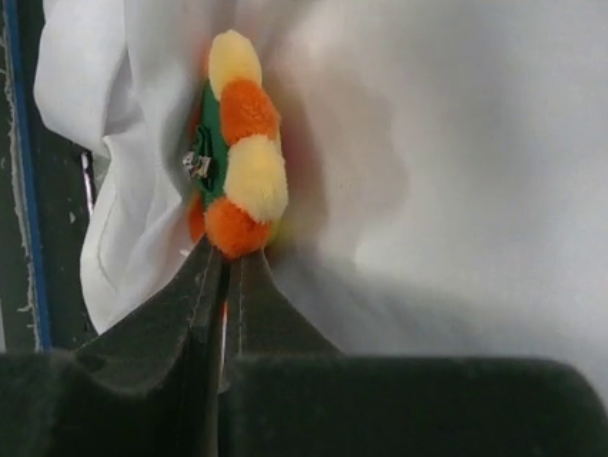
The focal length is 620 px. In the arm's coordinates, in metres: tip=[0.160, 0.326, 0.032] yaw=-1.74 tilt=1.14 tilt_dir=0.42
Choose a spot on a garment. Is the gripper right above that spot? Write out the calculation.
Garment: at (567, 119)
Spot straight below the gripper: (282, 244)
Offset right in the image ≈ 0.070 m
Offset up in the image ≈ 0.028 m
Image right, in the arm's axes = (cos(yaw), sin(yaw)) = (cos(-1.74), sin(-1.74)) = (-0.168, -0.986)
Image up, in the arm's axes = (-sin(yaw), cos(yaw)) = (0.986, -0.168)
Move = offset right × image right + offset up × image up = 0.070 × (-0.168, -0.986) + 0.028 × (0.986, -0.168) = (0.016, -0.074) m
Goal = tip + move = (0.160, 0.326) + (0.016, -0.074) = (0.176, 0.252) m
Length of the move = √(0.016² + (-0.074)²) = 0.076 m
Lined up (within 0.02 m)? 0.076 ≥ 0.02, so no
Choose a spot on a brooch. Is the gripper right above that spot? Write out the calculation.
Brooch: at (243, 169)
Spot straight below the gripper: (282, 244)
Offset right in the image ≈ 0.019 m, after correcting for the viewing angle (in raw pixels, the point is left of the landing spot)
Offset up in the image ≈ 0.019 m
Image right, in the arm's axes = (cos(yaw), sin(yaw)) = (cos(-1.74), sin(-1.74)) = (-0.168, -0.986)
Image up, in the arm's axes = (-sin(yaw), cos(yaw)) = (0.986, -0.168)
Move = offset right × image right + offset up × image up = 0.019 × (-0.168, -0.986) + 0.019 × (0.986, -0.168) = (0.016, -0.022) m
Goal = tip + move = (0.160, 0.326) + (0.016, -0.022) = (0.176, 0.304) m
Length of the move = √(0.016² + (-0.022)²) = 0.027 m
Lined up (within 0.02 m)? 0.027 ≥ 0.02, so no
